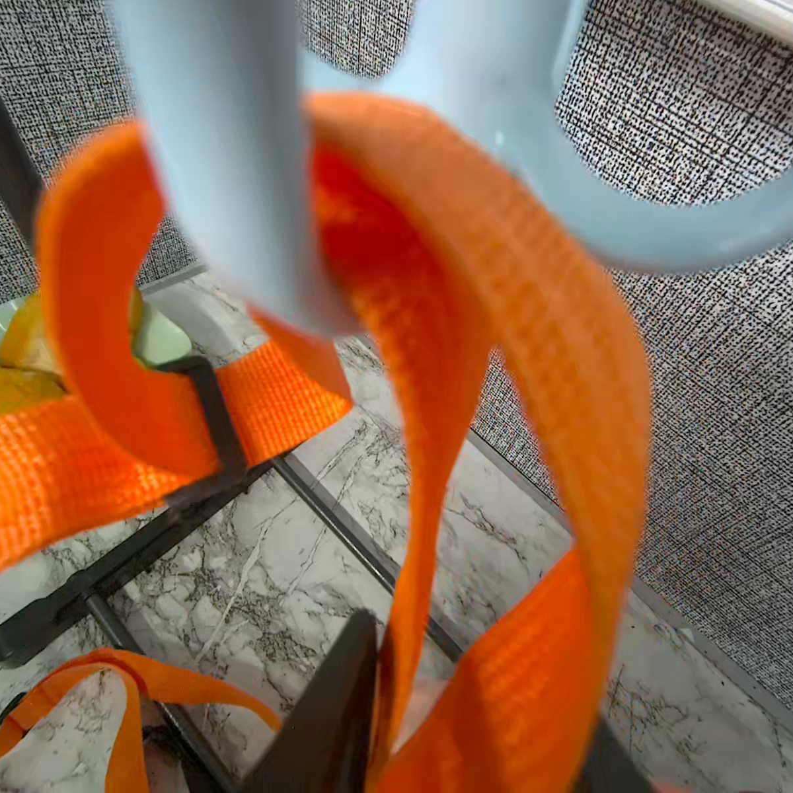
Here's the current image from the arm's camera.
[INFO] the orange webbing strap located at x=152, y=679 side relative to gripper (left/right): Left.
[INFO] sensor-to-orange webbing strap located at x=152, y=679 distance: 34.5 centimeters.
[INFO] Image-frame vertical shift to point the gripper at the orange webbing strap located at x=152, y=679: Down.
